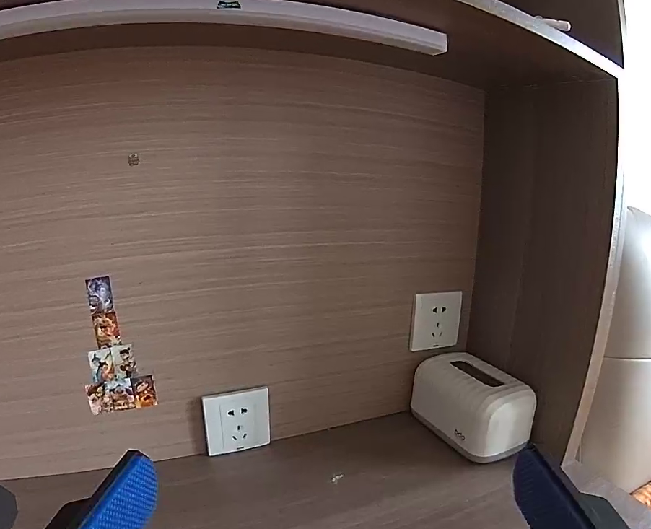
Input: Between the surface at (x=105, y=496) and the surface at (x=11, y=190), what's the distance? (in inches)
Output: I'd say 17.1 inches.
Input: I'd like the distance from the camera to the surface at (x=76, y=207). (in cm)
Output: Maybe 41.4 centimeters.
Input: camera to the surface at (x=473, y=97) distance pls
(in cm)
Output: Close to 59.0 centimeters.
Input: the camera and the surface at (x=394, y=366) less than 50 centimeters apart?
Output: no
